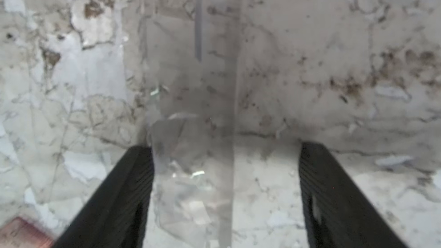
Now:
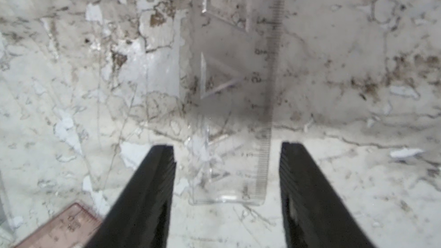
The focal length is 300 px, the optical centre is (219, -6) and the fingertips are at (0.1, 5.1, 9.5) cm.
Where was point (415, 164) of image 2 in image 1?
[403, 173]
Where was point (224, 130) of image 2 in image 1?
[181, 138]
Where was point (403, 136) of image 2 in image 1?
[391, 142]
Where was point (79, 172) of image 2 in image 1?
[19, 184]
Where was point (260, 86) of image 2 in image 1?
[221, 87]
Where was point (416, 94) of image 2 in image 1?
[406, 96]
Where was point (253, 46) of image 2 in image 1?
[211, 40]
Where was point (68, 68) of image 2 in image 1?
out of view
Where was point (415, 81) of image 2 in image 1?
[406, 81]
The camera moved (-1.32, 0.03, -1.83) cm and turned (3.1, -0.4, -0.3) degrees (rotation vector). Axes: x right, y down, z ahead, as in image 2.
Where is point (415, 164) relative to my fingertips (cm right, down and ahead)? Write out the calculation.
Match in image 1: (403, 173)
Lens distortion: small
With the camera's turn undone = (403, 173) rotated by (-3.1, 0.4, 0.3) degrees = (411, 198)
Disparity in y = 198 − 164 = 34 px
Pixels from centre = 198 − (-6) = 204 px
Depth = (focal length × move down − pixels from centre × move ahead) / disparity = (300 × 0.03 − 204 × (-1.83)) / 34 = (9 − (-373.32)) / 34 = 382.32 / 34 = 11.2 cm
Right of the camera ≈ 7.3 cm
Down from the camera ≈ 6.0 cm
Offset = (right, down, depth) − fingertips = (7.3, 6.0, 11.2) − (0.1, 5.1, 9.5) = (7.2, 0.9, 1.7) cm
Between the fingers? no
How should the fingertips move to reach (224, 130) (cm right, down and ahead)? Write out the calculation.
Match in image 1: (181, 138)
Lens distortion: small
With the camera's turn undone = (181, 138) rotated by (-3.1, 0.4, 0.3) degrees = (181, 158)
Disparity in x = 181 − 224 = -43 px
Pixels from centre = 181 − 219 = -38 px
Depth = (focal length × move right − pixels from centre × move ahead) / disparity = (300 × (-1.32) − (-38) × (-1.83)) / (-43) = (-396 − 69.54) / (-43) = -465.54 / (-43) = 10.8 cm
Right of the camera ≈ 0.2 cm
Down from the camera ≈ 4.6 cm
Offset = (right, down, depth) − fingertips = (0.2, 4.6, 10.8) − (0.1, 5.1, 9.5) = (0.1, -0.5, 1.3) cm
Between the fingers? maybe
